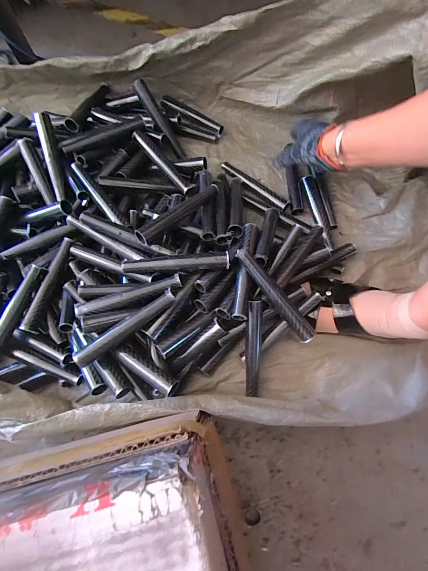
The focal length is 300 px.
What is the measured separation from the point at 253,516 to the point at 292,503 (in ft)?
0.19

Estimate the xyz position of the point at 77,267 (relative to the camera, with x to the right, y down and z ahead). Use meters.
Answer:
(-0.210, -0.028, 0.456)

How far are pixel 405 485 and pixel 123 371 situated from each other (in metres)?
0.42

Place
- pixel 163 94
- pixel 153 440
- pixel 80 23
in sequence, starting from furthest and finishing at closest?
1. pixel 80 23
2. pixel 163 94
3. pixel 153 440

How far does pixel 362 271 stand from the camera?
505mm

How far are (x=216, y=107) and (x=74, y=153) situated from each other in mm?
299

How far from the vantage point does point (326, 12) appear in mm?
393

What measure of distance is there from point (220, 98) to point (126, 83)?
187 millimetres

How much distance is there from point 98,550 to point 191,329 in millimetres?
271

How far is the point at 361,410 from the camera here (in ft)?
1.35

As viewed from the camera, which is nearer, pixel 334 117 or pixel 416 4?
pixel 416 4

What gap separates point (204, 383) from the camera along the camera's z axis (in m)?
0.45

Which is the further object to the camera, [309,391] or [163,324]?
[309,391]

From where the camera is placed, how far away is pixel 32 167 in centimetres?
48.8

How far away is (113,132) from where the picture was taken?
518 mm

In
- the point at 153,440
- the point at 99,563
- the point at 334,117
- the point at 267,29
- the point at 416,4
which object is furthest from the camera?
the point at 334,117

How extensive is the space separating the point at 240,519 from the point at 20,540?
33.5 centimetres

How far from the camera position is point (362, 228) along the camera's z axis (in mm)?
530

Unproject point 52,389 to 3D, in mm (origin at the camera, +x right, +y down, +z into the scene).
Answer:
(-244, 158, 451)

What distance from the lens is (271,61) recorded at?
1.584 feet

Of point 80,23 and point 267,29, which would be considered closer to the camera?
point 267,29

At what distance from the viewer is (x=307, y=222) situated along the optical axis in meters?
0.54

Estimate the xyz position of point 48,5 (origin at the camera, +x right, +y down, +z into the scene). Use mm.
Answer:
(-398, -674, 716)
